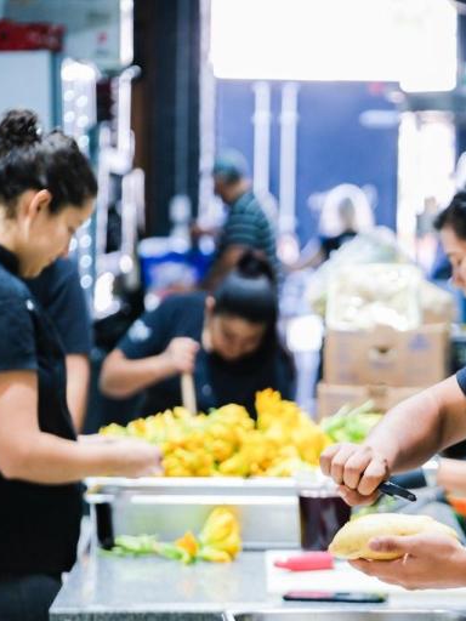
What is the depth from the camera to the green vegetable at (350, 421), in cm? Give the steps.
Opposite edges: (324, 433), (373, 403)
Physical size across the view ~ 16.5 cm
Apparent size = sqrt((373 - 324)**2 + (433 - 403)**2) = 57 px
Focal length ~ 1310 px
Depth = focal length * physical size / apparent size = 1310 * 16.5 / 57 = 379.2 cm
